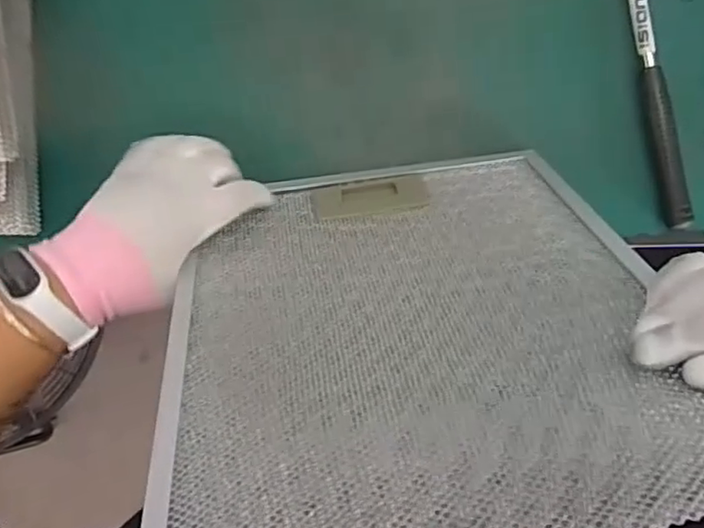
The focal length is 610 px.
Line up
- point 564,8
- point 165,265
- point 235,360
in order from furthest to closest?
point 564,8
point 165,265
point 235,360

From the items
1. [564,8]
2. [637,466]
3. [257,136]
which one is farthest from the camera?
[257,136]

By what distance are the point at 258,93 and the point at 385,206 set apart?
0.179 m

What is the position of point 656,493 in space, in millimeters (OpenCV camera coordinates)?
(119, 89, 228)

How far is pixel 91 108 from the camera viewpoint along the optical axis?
496mm

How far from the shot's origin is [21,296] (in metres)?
0.362

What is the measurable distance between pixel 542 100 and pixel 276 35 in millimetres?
238

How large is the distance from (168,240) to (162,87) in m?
0.172

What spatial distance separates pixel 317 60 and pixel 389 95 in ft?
0.236

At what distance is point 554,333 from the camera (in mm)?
321

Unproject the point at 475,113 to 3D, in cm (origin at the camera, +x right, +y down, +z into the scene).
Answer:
(11.2, -13.4, 54.2)

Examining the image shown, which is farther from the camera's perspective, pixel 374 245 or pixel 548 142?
pixel 548 142

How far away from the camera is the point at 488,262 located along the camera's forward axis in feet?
1.264

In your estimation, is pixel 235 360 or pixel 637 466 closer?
pixel 637 466

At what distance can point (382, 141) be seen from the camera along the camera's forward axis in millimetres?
567

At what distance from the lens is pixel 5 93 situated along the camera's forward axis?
1.377 feet

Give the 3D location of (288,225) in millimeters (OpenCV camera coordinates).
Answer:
(-45, -28, 449)

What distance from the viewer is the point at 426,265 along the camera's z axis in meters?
0.394

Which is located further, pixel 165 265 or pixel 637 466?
pixel 165 265

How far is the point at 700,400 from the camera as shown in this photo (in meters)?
0.264

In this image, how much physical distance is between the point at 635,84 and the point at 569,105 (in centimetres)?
5.4

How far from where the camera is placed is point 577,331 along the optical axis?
32.0 centimetres

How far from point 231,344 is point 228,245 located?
10.5cm
